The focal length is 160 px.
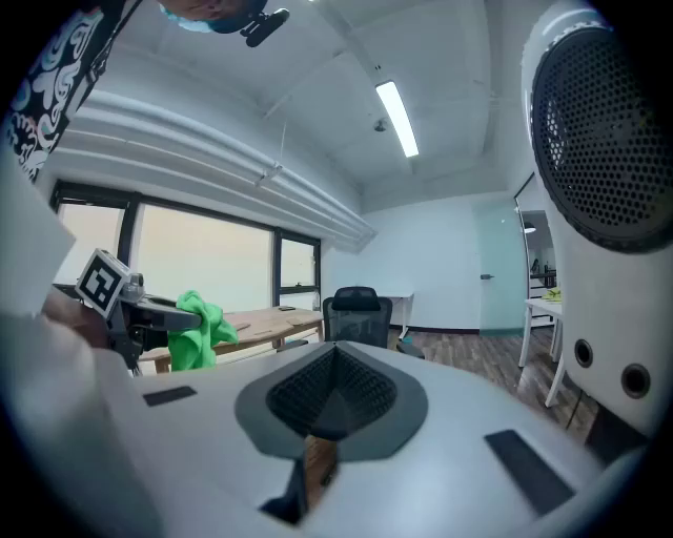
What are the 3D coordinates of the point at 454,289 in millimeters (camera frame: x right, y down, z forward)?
(2053, 381, 2378)

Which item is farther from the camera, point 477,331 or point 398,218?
point 398,218

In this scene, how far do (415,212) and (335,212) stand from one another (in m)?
1.708

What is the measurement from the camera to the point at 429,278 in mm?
2656

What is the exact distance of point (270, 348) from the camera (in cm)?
192.8

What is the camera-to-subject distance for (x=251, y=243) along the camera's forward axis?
1.964 metres

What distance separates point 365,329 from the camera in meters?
1.052

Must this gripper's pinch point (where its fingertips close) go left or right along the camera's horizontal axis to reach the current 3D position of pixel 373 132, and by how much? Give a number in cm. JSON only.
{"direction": "right", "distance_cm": 61.0}

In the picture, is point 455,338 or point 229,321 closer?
point 229,321

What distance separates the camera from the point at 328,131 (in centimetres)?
209.2

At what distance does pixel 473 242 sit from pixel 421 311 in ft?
5.132

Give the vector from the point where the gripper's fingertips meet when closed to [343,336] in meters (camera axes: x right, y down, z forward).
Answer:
(0.053, 0.429, 0.946)

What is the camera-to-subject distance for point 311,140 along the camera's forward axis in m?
2.261

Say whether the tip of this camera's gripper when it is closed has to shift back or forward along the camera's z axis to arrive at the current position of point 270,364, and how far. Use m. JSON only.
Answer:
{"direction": "back", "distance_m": 0.030}

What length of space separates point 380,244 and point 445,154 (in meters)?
2.364

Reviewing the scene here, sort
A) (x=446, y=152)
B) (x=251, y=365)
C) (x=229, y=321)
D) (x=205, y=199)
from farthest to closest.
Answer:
(x=446, y=152) → (x=205, y=199) → (x=229, y=321) → (x=251, y=365)

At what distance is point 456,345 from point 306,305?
8.191 ft

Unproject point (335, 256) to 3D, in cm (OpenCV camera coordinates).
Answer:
(-1.4, -20.4, 300.2)

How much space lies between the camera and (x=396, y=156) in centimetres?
257.9

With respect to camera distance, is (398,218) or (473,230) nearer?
(473,230)

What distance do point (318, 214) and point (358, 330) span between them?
1.885m

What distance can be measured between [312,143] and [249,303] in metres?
2.766

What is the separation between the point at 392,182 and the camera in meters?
3.223

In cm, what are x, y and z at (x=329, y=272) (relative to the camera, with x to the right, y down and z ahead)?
(-13.0, 9.4, 293.0)

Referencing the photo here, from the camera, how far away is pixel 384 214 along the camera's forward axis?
330.1cm

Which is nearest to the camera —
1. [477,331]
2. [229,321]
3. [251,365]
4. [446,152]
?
[251,365]

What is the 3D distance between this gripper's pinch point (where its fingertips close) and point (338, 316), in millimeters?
1077
